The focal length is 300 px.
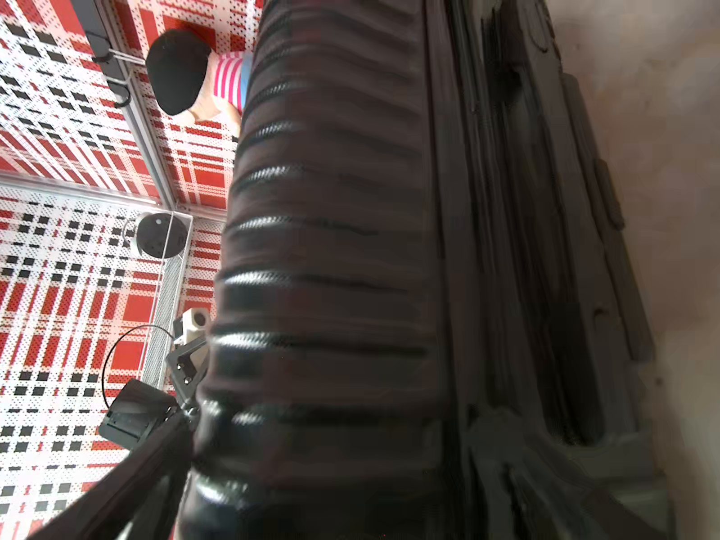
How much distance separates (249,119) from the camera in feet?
0.39

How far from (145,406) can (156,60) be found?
1.481ft

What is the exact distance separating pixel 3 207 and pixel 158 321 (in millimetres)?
469

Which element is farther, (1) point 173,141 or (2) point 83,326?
(2) point 83,326

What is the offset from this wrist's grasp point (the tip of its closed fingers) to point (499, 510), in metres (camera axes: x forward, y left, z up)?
(-0.008, -0.046, -0.012)

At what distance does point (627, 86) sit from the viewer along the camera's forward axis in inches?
7.76

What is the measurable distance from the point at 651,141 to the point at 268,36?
0.688ft

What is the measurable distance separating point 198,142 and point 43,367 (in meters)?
0.65

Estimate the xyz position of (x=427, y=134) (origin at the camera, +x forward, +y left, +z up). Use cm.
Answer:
(12.9, -2.8, 5.3)

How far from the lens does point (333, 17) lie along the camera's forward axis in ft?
0.41

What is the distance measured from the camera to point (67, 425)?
684mm

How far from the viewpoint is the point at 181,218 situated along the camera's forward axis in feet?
2.79

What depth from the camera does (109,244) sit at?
0.80 meters

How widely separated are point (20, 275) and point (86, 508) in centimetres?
104.2

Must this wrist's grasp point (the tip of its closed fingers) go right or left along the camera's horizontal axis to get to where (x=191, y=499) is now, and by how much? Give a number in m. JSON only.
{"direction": "left", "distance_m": 0.038}

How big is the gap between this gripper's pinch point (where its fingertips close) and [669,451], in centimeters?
17.0

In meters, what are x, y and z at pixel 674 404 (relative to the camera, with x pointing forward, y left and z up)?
(0.160, -0.150, -0.060)

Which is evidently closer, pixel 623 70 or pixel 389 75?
pixel 389 75

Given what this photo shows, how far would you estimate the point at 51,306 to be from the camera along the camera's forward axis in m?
0.72

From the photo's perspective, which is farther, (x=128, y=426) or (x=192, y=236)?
(x=192, y=236)

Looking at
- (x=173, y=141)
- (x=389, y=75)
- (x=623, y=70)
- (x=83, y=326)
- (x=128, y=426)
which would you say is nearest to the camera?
(x=389, y=75)

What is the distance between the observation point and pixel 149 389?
1.332 feet

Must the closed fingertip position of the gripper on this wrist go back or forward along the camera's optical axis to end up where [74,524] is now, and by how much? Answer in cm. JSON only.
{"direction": "back", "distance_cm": 4.3}

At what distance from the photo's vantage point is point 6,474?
62.1 cm

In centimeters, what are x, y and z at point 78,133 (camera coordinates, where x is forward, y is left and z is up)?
(59.8, 60.6, 27.3)

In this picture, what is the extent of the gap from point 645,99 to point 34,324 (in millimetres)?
1134

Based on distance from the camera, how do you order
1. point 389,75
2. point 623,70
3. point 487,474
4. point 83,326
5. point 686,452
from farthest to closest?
1. point 83,326
2. point 623,70
3. point 686,452
4. point 389,75
5. point 487,474
